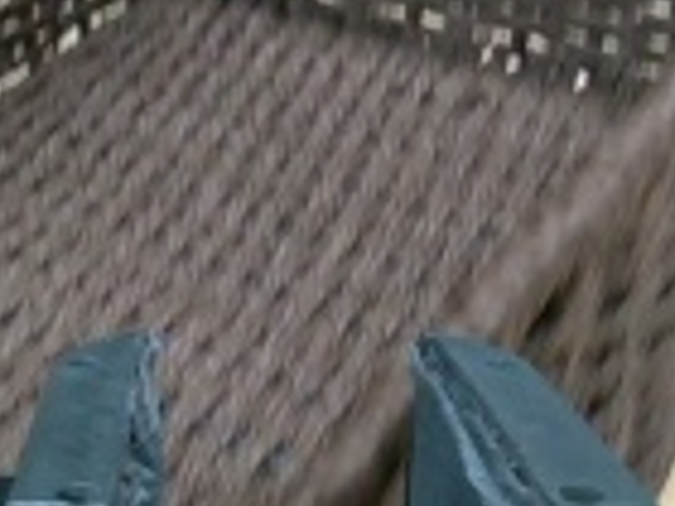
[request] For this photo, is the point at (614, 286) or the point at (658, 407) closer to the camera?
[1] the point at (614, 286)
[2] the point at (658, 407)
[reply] [1] the point at (614, 286)
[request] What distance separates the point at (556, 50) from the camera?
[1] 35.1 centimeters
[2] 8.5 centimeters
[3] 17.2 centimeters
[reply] [1] 35.1 centimeters
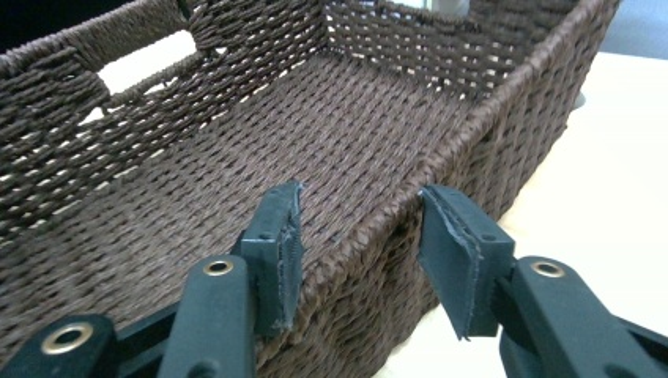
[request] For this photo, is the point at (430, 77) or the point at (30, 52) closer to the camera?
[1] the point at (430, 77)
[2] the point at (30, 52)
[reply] [2] the point at (30, 52)
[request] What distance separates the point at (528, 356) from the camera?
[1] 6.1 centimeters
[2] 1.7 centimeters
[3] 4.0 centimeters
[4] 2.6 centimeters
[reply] [1] 6.1 centimeters
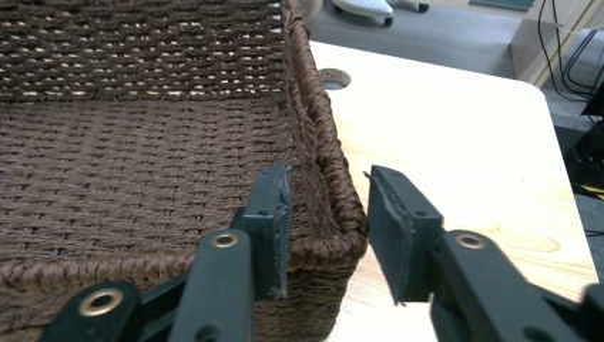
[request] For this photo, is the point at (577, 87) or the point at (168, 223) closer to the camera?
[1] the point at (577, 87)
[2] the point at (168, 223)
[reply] [2] the point at (168, 223)
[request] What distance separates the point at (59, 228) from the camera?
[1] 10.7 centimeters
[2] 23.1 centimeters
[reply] [2] 23.1 centimeters
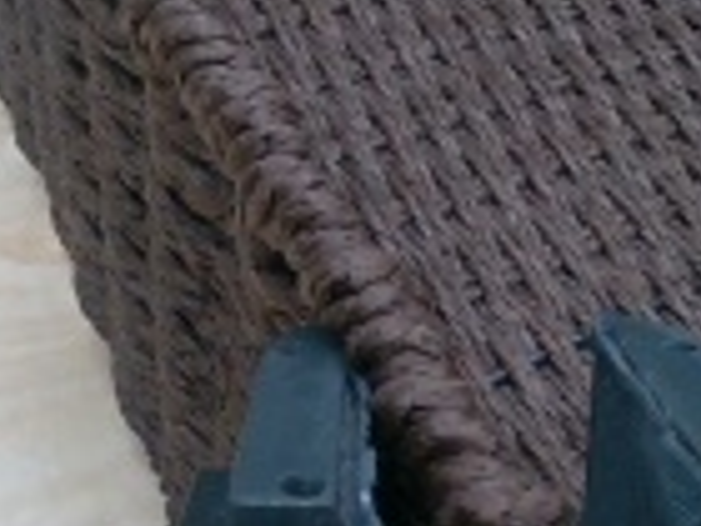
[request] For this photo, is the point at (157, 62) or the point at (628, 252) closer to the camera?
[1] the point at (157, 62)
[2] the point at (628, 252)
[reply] [1] the point at (157, 62)
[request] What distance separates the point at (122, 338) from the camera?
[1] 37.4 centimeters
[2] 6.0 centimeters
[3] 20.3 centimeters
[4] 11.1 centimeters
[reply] [3] 20.3 centimeters
